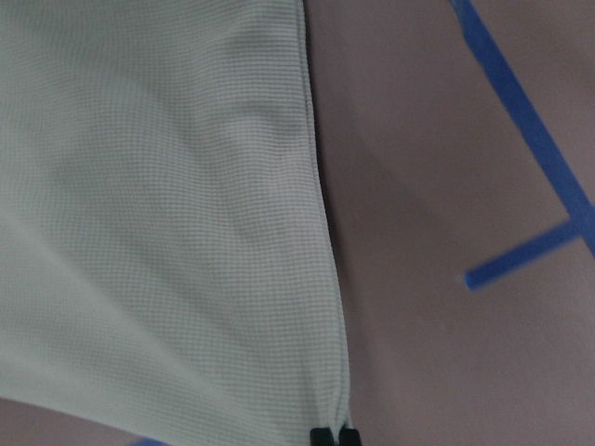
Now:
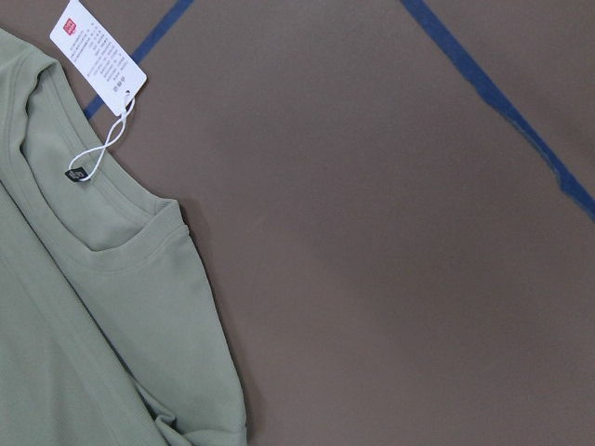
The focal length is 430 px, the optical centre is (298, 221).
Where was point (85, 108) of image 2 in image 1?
out of view
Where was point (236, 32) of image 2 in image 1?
out of view
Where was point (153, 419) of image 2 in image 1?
out of view
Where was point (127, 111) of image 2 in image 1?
out of view
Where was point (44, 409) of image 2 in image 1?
out of view
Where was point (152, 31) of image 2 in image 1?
out of view
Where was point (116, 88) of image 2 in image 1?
out of view
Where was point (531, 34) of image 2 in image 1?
out of view
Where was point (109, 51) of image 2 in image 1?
out of view
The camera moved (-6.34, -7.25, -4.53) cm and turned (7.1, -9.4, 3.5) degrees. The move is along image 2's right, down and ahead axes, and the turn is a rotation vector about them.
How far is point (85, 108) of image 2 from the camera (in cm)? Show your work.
In image 1: out of view, so can't triangulate
Depth ≈ 34.1 cm
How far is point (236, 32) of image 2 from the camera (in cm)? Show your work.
In image 1: out of view, so can't triangulate
Depth ≈ 29.5 cm
